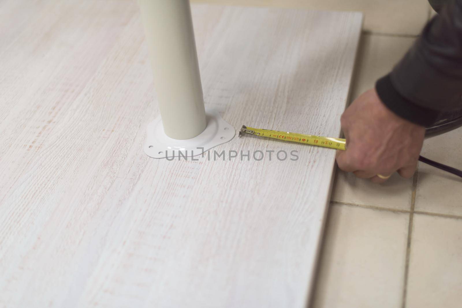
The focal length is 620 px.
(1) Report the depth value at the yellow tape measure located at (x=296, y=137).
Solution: It's about 86.8 centimeters away.
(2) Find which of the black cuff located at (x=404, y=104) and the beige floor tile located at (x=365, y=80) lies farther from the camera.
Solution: The beige floor tile, by depth.
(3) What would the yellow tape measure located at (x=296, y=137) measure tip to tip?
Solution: 14.7 centimeters end to end.
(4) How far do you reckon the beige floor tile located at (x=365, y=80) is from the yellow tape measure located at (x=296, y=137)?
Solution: It's about 21.7 centimeters.
